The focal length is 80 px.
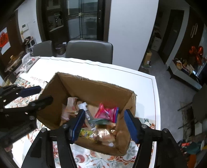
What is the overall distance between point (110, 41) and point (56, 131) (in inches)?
49.83

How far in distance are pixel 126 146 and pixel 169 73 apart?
2.50 m

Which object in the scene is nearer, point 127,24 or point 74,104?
point 74,104

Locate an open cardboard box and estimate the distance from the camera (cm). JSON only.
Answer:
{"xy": [90, 89], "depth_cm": 22.5}

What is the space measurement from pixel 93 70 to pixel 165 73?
7.167 ft

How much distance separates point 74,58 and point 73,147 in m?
0.57

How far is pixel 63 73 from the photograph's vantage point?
210 millimetres

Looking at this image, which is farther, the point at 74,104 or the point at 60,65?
the point at 60,65

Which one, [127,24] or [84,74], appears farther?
[127,24]

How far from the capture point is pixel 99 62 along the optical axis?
49.4 cm

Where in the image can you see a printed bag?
[29, 61]

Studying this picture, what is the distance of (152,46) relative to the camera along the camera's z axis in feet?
8.12

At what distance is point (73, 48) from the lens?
514 millimetres

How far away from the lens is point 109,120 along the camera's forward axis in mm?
252

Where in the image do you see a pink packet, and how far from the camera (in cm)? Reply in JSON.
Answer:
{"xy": [107, 113], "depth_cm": 25.8}

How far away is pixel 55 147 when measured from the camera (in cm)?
20.0

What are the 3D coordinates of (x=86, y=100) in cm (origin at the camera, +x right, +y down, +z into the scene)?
(-6.9, 4.2, 29.5)

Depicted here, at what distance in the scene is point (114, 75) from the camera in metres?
0.44

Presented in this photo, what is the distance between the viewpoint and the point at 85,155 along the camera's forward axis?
0.20 m

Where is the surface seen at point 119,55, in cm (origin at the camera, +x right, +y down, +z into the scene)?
(23.8, -55.0, 123.2)
